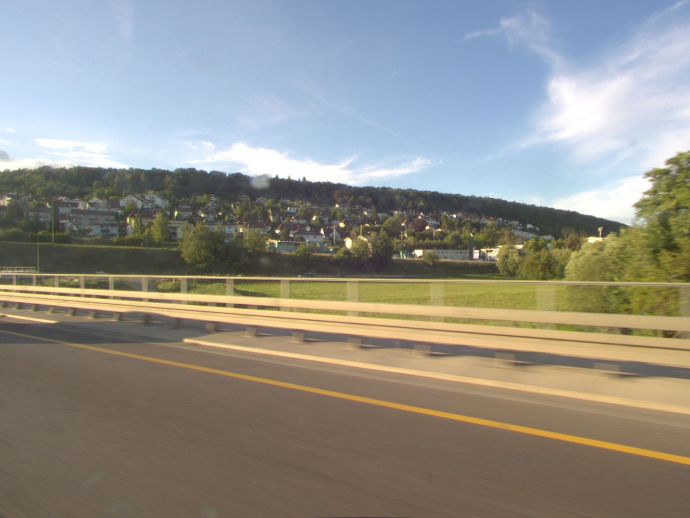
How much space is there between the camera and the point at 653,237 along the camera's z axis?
107 ft

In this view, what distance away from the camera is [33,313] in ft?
46.7

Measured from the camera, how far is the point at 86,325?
457 inches

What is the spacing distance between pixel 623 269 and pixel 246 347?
4081 cm

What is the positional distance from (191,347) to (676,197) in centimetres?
4214

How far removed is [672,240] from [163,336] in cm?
3740

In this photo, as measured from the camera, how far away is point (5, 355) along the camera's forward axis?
7786mm

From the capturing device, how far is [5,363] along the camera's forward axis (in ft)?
23.3

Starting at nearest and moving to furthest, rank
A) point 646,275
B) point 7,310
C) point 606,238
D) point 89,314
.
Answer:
point 89,314 < point 7,310 < point 646,275 < point 606,238

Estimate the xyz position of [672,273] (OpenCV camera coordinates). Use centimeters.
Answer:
(2305, 99, 2876)

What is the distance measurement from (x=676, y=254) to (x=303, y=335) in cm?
3565

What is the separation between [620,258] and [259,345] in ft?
134

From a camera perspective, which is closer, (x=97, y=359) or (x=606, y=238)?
(x=97, y=359)

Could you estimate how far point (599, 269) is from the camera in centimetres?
4031

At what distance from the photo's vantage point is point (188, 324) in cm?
1105

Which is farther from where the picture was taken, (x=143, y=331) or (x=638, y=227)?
(x=638, y=227)

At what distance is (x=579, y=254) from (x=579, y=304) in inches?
204

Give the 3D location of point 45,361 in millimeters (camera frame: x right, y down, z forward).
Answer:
(-4932, 1633, 7173)

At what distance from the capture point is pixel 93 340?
935 cm

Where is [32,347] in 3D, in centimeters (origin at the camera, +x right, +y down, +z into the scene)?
(-611, 168, 856)

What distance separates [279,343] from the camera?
8367 mm

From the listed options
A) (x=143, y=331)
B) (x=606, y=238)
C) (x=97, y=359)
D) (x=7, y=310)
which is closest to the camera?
(x=97, y=359)

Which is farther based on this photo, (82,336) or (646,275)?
(646,275)
